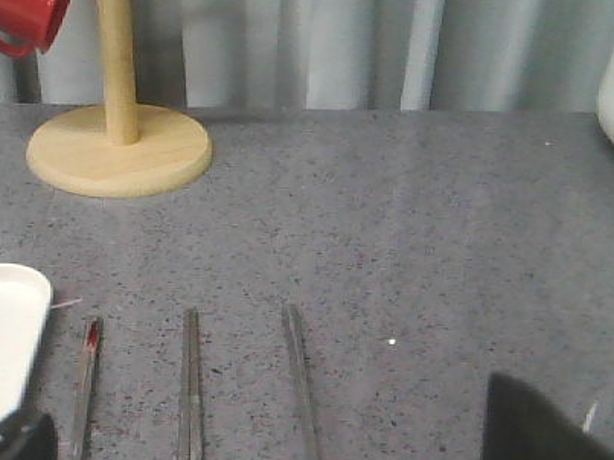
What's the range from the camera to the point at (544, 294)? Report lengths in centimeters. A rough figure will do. 49 cm
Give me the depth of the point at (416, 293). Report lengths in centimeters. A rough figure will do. 49 cm
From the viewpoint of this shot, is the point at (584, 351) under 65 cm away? Yep
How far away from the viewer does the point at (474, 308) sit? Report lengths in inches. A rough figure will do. 19 in
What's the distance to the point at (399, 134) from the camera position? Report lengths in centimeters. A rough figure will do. 68 cm
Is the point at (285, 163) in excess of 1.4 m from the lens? Nope
